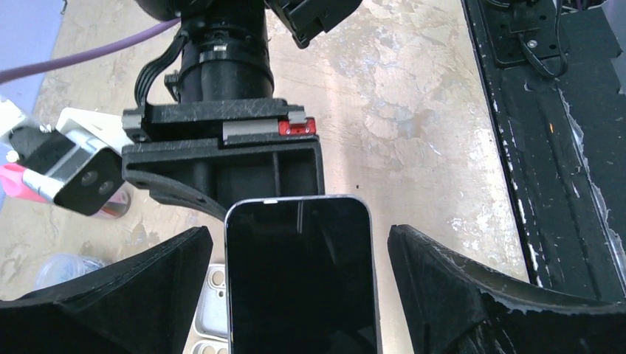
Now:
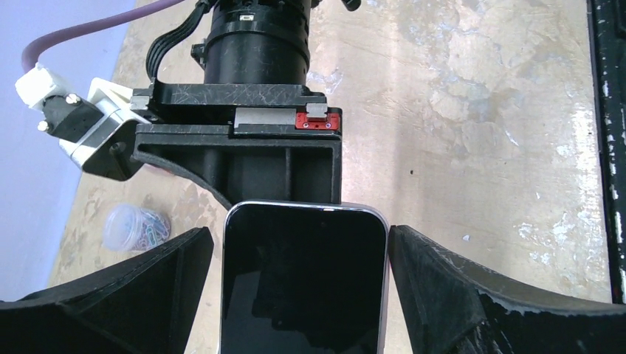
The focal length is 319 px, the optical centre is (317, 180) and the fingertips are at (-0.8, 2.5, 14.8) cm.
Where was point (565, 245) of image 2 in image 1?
[488, 232]
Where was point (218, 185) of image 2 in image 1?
[210, 194]
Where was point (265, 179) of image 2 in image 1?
[252, 186]
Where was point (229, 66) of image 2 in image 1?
[209, 89]
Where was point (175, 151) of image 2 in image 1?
[163, 168]
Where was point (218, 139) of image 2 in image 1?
[208, 150]
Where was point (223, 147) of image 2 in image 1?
[213, 158]
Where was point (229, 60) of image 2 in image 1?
[209, 83]
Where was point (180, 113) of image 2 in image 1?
[165, 133]
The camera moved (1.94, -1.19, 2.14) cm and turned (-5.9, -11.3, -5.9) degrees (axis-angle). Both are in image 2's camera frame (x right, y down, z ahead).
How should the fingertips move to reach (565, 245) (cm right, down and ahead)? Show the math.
In image 1: (488, 232)
Lens distortion: small
Without the rotation = (488, 232) rotated by (5.9, 11.3, 5.9) degrees = (570, 226)
Disparity in y = 226 − 245 = -19 px
Pixels from centre = 226 − 180 = 46 px
Depth = (focal length × move down − pixels from centre × move ahead) ÷ disparity = (319 × (-1.19) − 46 × 2.14) ÷ (-19) = (-379.61 − 98.44) ÷ (-19) = -478.05 ÷ (-19) = 25.2 cm
Right of the camera ≈ 19.9 cm
Down from the camera ≈ 5.3 cm
From the fingertips = (right, down, depth) − fingertips = (19.9, 5.3, 25.2) − (-0.8, 2.5, 14.8) = (20.7, 2.8, 10.4) cm
Would closing now pinch that exact spot? no
